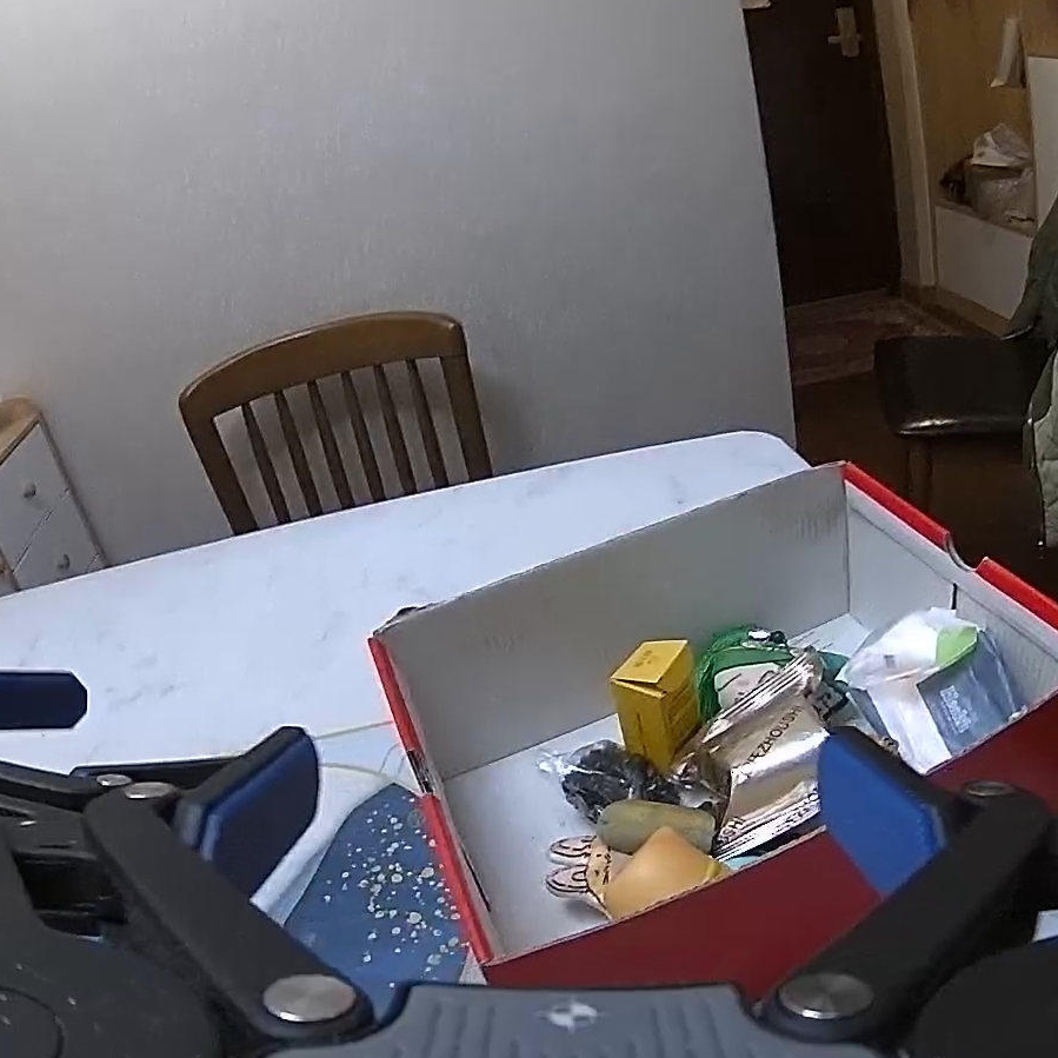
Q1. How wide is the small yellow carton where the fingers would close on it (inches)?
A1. 1.5 in

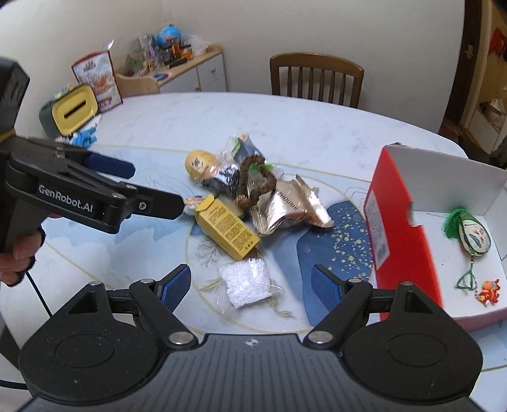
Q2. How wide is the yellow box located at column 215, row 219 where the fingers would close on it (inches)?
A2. 1.5 in

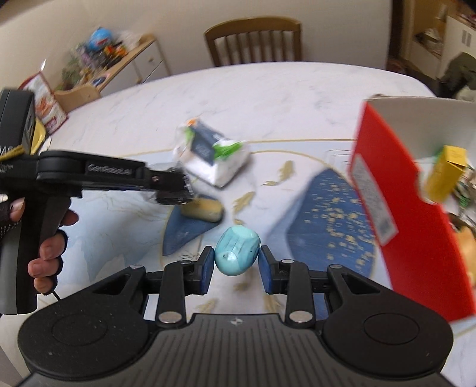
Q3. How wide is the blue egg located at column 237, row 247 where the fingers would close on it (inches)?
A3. 1.0 in

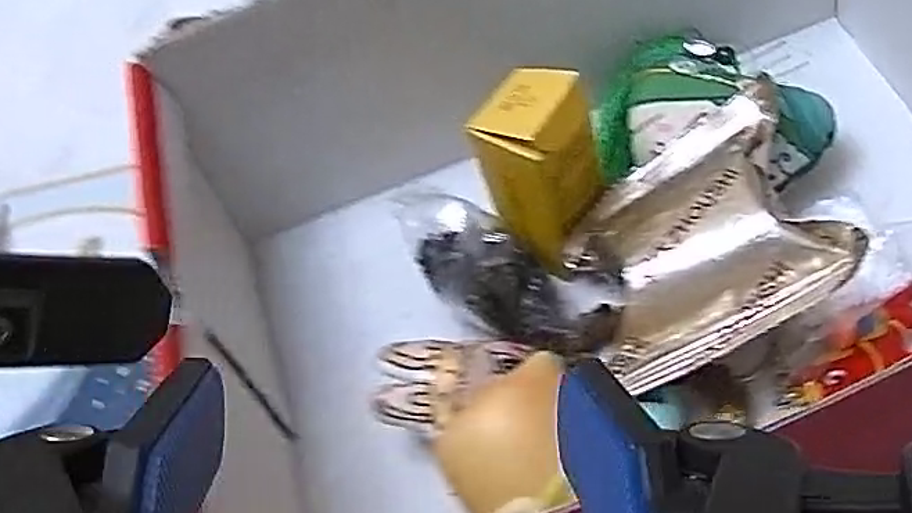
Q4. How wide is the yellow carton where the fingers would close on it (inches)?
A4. 1.5 in

